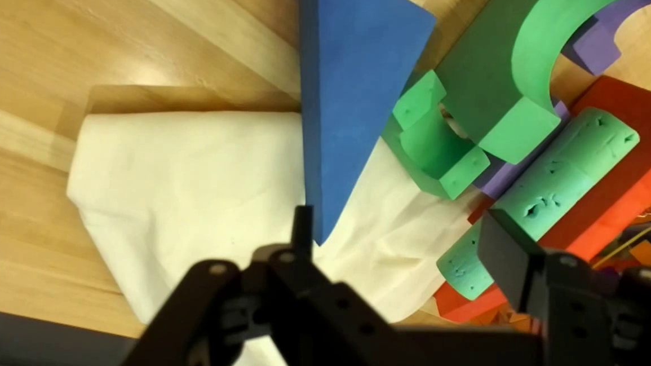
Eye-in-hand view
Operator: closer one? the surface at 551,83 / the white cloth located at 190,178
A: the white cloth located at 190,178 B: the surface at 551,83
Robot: A
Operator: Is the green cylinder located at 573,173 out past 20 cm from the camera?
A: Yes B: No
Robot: A
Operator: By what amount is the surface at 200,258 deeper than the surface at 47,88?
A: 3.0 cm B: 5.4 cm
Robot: B
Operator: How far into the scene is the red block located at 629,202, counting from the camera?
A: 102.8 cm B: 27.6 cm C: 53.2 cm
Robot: B
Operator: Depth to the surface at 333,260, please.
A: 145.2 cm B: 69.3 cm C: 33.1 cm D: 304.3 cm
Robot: C
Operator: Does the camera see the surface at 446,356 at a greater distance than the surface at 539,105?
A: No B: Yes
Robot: A
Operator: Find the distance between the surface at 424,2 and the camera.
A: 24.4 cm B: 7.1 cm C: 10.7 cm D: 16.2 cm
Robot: A
